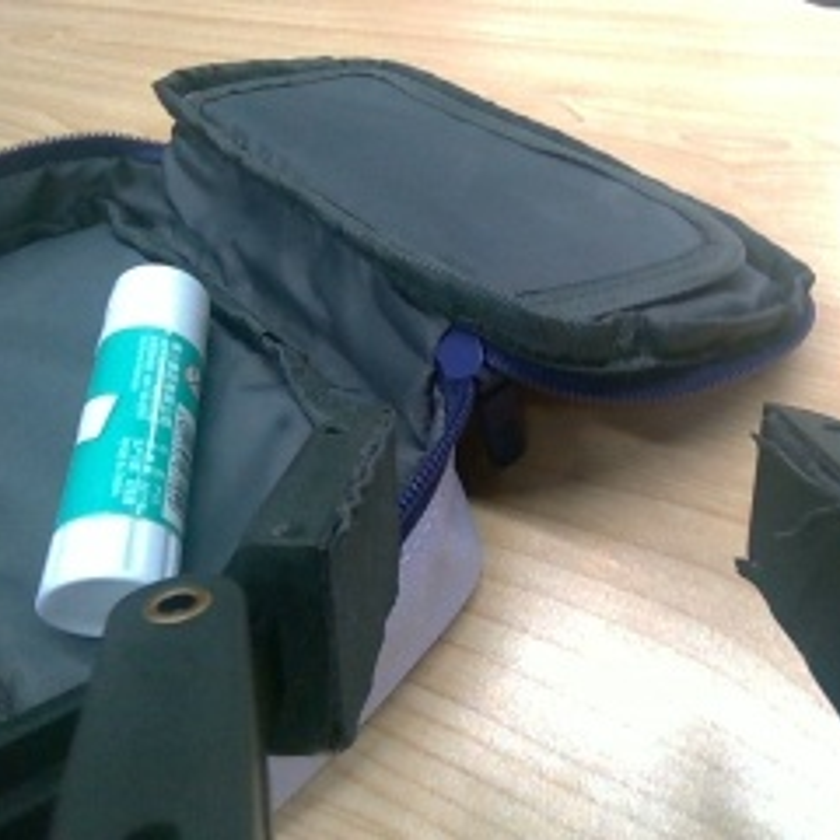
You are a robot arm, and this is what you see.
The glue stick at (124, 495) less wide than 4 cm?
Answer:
yes
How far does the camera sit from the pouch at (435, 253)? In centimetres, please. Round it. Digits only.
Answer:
17
